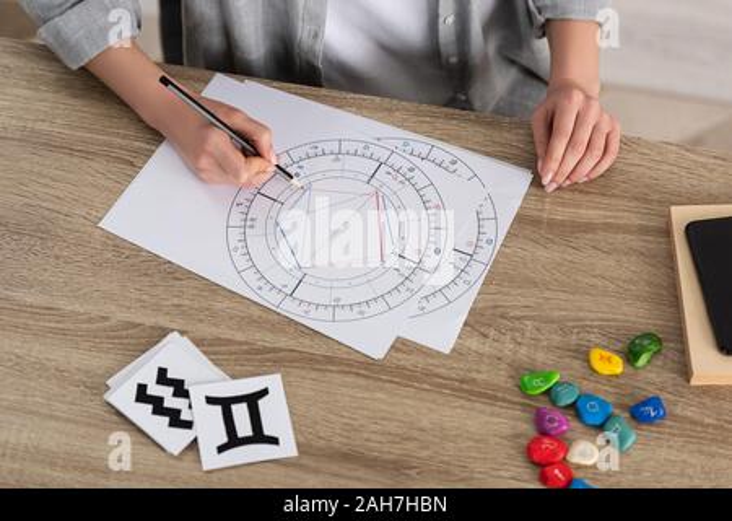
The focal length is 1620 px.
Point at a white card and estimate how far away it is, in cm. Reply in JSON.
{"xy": [165, 393], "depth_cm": 140.0}
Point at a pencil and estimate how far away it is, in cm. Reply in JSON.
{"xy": [222, 126], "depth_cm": 152.8}
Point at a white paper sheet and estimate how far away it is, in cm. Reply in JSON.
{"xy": [251, 220], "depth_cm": 151.2}
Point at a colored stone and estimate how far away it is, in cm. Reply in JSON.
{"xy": [545, 450], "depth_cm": 136.6}
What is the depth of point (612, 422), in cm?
138.1
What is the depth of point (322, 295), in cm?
145.9
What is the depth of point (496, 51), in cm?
181.0
